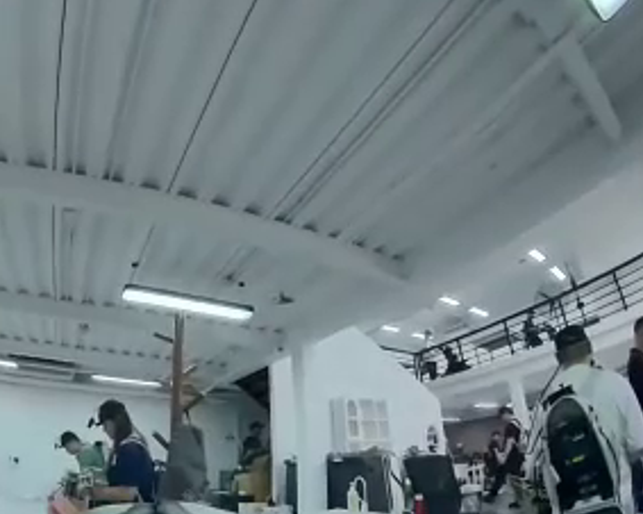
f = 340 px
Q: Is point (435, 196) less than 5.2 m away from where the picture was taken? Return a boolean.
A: True
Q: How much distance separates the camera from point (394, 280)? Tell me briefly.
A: The estimated depth of point (394, 280) from the camera is 3.2 m.
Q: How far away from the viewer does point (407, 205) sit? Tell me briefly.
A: From the viewpoint of this photo, point (407, 205) is 2.7 m away.
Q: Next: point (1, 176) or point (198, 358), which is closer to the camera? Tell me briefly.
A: Weighing point (1, 176) against point (198, 358) for camera distance, the nearer is point (1, 176).
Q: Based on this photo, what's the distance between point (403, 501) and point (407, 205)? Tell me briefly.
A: The 3D distance between point (403, 501) and point (407, 205) comes to 2.9 m.
